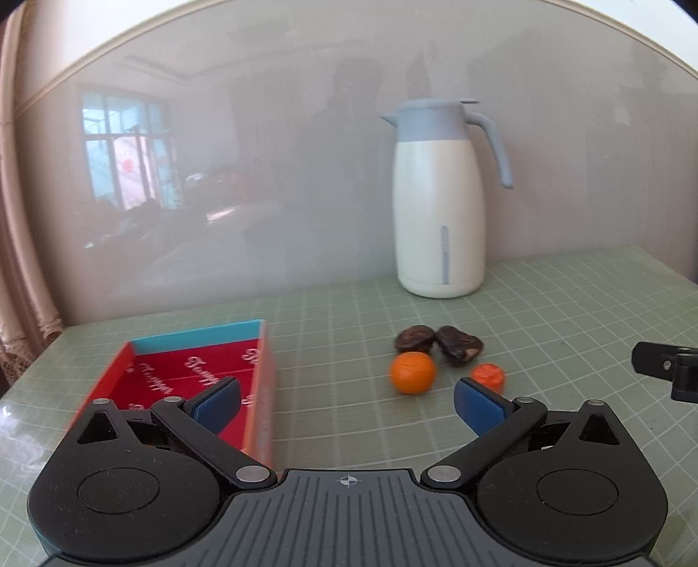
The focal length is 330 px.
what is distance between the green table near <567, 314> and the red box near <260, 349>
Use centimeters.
35.7 cm
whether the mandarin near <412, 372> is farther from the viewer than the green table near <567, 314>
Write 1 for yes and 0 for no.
0
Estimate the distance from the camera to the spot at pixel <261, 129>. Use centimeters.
43.9 cm
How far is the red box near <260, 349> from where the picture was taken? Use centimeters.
26.2 cm
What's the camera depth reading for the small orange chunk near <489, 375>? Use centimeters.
24.6 cm
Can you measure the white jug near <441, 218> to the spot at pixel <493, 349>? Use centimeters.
16.9 cm
